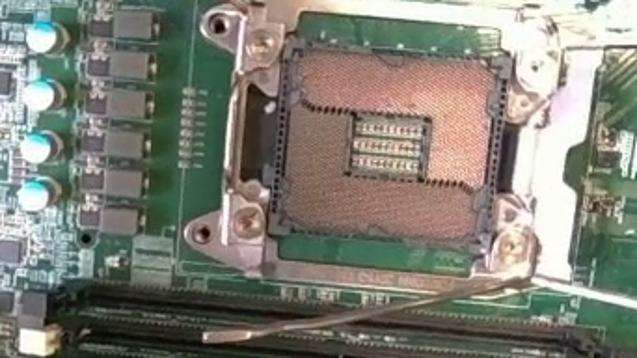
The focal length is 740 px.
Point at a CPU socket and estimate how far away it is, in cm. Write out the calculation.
Location: (395, 148)
Endpoints: (227, 132), (563, 157)
Span in pixels = √((563 - 227)² + (157 - 132)²) = 337 px
Actual span ≈ 8.6 cm
Distance = focal length × actual span / span in pixels = 740 × 8.6 / 337 = 18.9 cm
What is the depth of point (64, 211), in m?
0.204
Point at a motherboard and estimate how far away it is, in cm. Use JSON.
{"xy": [503, 55], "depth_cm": 19.2}
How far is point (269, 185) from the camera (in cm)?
19.8
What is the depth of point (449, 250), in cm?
19.8
